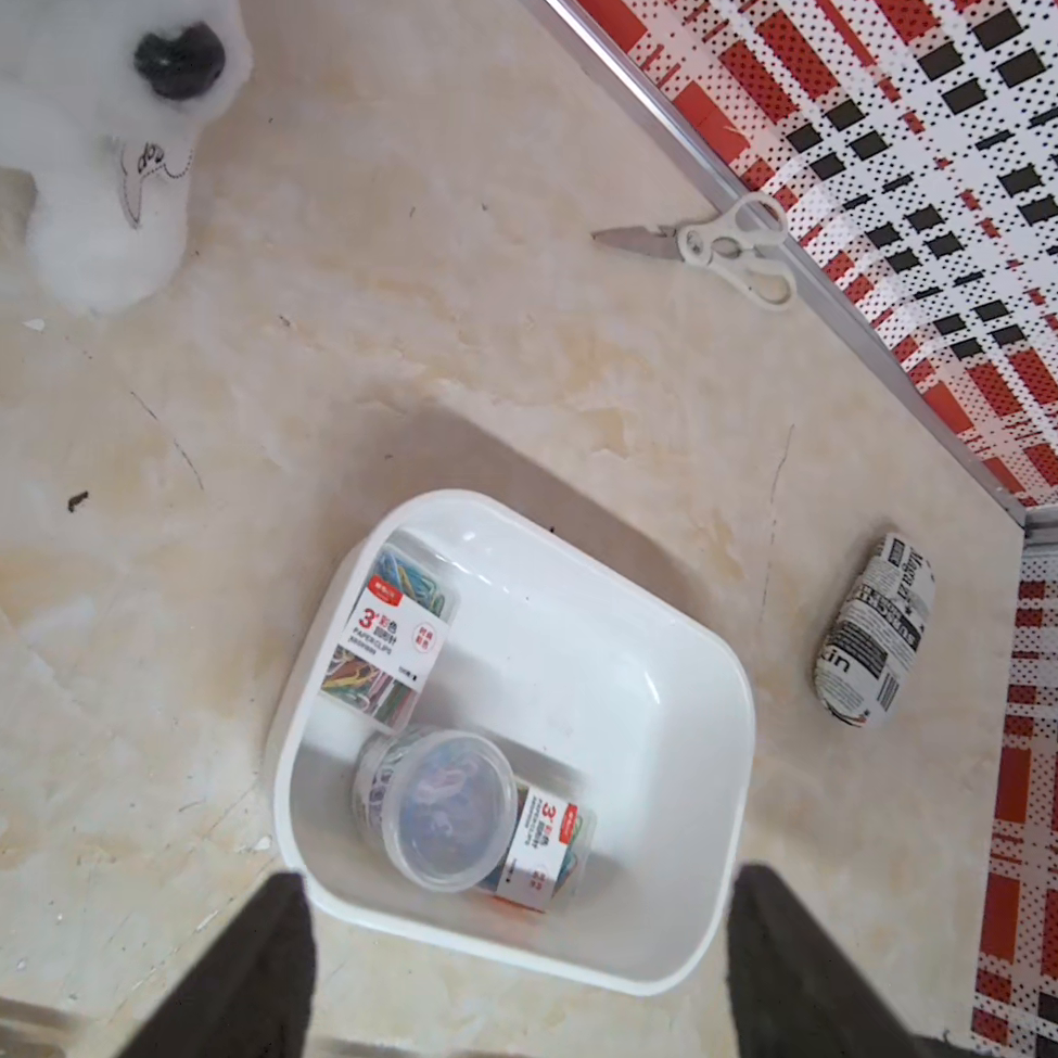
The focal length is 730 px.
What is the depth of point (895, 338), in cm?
66.4
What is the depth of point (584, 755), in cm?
40.7
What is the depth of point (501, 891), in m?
0.346
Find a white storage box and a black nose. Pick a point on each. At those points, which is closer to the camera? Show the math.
White storage box: at (603, 687), depth ≈ 42.0 cm
Black nose: at (176, 63), depth ≈ 17.4 cm
Compare the depths: 17.4 < 42.0
Closer: black nose
